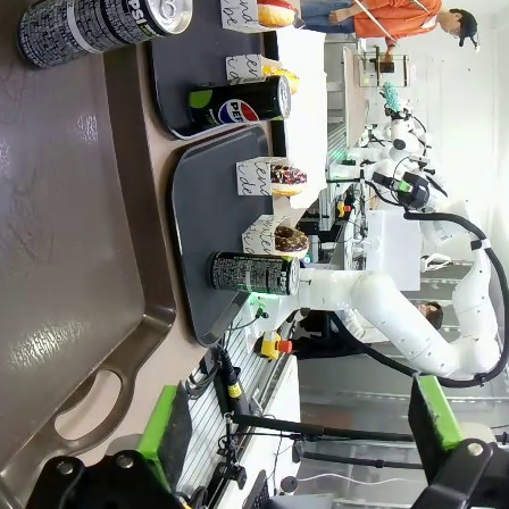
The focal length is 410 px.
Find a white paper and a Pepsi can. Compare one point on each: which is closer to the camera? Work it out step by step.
White paper: at (252, 170), depth ≈ 62.5 cm
Pepsi can: at (250, 99), depth ≈ 41.8 cm
Comparison: 41.8 < 62.5
Closer: Pepsi can
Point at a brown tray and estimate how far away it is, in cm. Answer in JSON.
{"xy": [46, 292], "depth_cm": 26.3}
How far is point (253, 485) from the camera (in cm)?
105.0
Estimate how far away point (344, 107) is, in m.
1.988
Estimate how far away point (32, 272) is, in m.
0.249
